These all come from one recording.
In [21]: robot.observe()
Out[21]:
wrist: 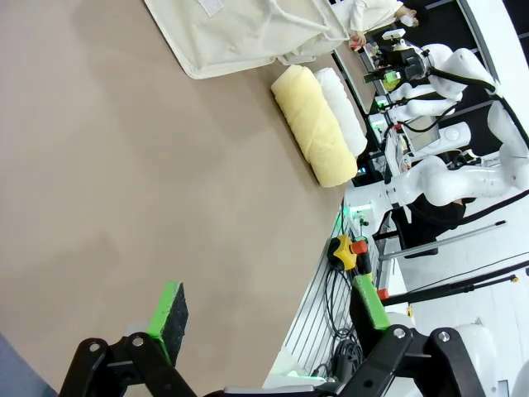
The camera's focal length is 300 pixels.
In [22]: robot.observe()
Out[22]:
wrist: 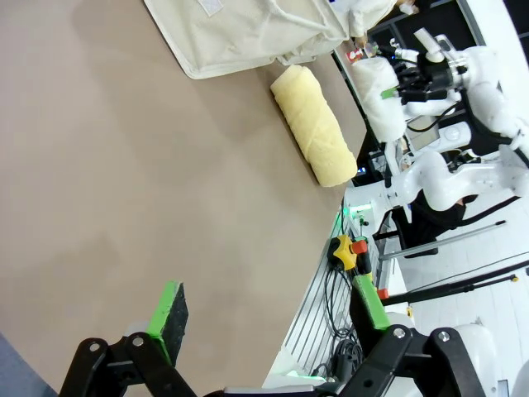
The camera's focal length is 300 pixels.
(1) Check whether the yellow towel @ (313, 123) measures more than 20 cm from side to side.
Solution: No.
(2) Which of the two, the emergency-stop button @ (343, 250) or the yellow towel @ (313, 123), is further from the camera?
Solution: The emergency-stop button.
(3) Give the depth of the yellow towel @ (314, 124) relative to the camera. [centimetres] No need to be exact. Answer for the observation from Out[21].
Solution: About 49 cm.
